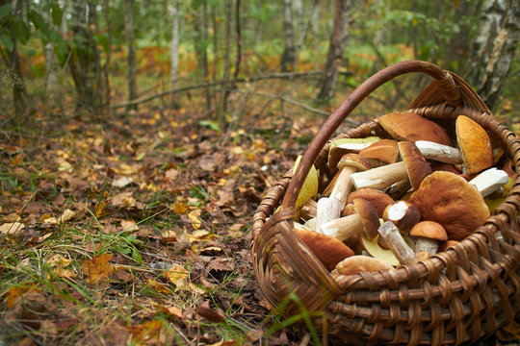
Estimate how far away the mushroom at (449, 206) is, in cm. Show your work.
Opposite edges: (423, 180), (482, 225)
Real size ≈ 9.7 cm
Apparent size = √((482 − 423)² + (225 − 180)²) = 74 px
Focal length ≈ 480 px
Depth = focal length × real size / apparent size = 480 × 9.7 / 74 = 62.9 cm
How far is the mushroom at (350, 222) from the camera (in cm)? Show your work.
Opposite edges: (320, 226), (380, 226)
Real size ≈ 7.8 cm
Apparent size = 380 − 320 = 60 px
Depth = focal length × real size / apparent size = 480 × 7.8 / 60 = 62.4 cm
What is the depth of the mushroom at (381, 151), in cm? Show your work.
Opposite edges: (358, 153), (399, 153)
Real size ≈ 6.2 cm
Apparent size = 399 − 358 = 41 px
Depth = focal length × real size / apparent size = 480 × 6.2 / 41 = 72.6 cm
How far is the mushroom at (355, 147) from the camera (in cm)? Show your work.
Opposite edges: (329, 172), (378, 136)
Real size ≈ 9.9 cm
Apparent size = √((378 − 329)² + (172 − 136)²) = 61 px
Depth = focal length × real size / apparent size = 480 × 9.9 / 61 = 77.9 cm
